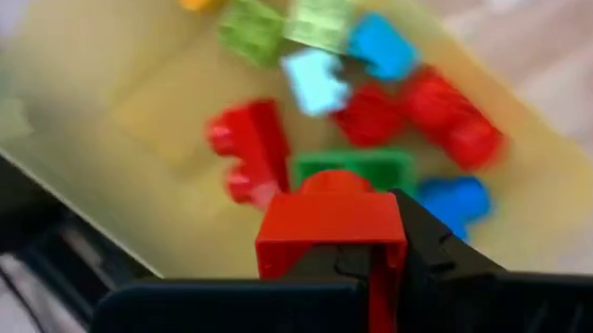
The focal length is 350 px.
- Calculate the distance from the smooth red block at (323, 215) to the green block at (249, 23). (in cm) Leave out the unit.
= 15.0
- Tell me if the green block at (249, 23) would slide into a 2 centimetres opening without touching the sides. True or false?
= False.
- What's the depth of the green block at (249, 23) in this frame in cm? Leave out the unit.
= 19.3
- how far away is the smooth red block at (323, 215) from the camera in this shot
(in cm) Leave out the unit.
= 7.8
